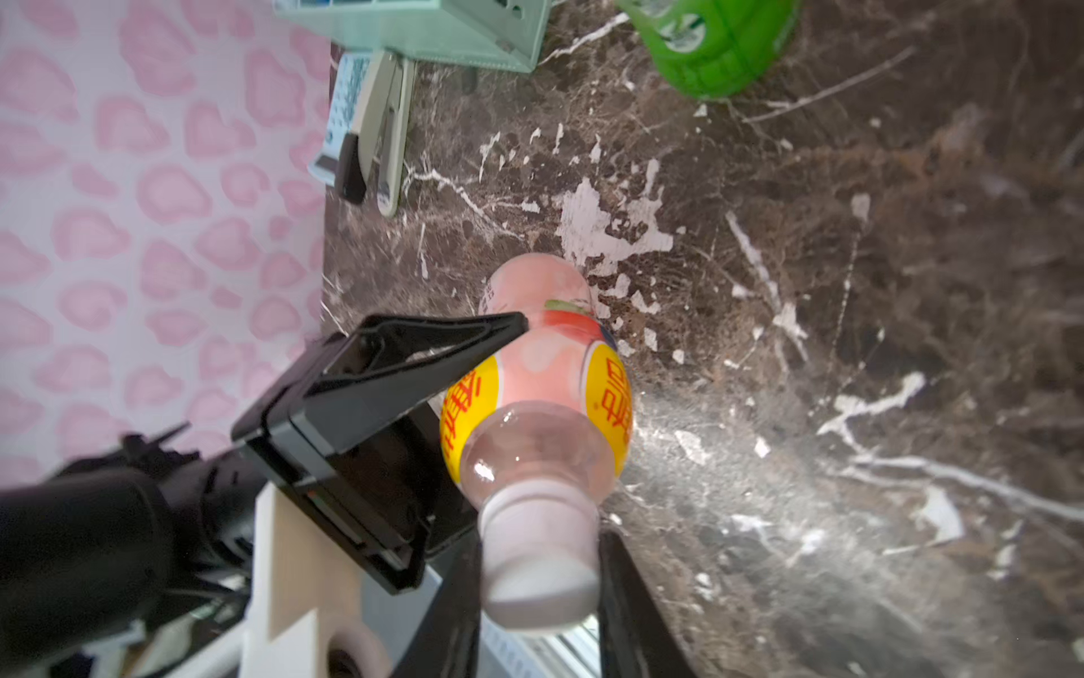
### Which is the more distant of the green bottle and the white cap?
green bottle

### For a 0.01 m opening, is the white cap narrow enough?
No.

